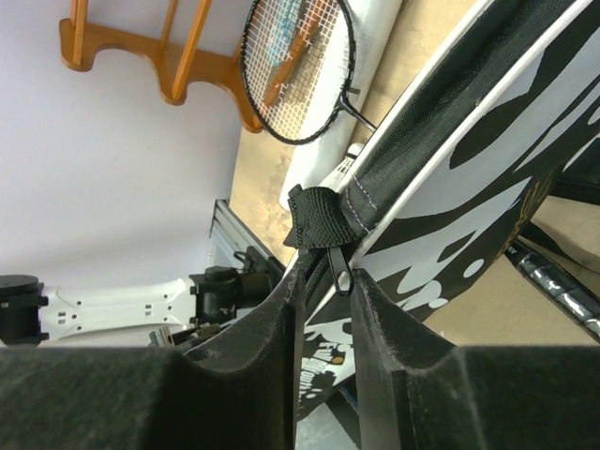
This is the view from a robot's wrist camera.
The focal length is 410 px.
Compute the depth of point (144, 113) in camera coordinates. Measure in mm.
782 millimetres.
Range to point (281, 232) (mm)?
711 millimetres.
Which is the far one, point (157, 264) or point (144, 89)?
Point (157, 264).
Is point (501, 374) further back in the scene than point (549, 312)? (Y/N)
N.
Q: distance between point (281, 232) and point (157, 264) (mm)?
380 millimetres.
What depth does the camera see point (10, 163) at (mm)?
717 millimetres.
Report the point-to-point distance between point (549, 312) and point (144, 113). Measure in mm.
731 millimetres.
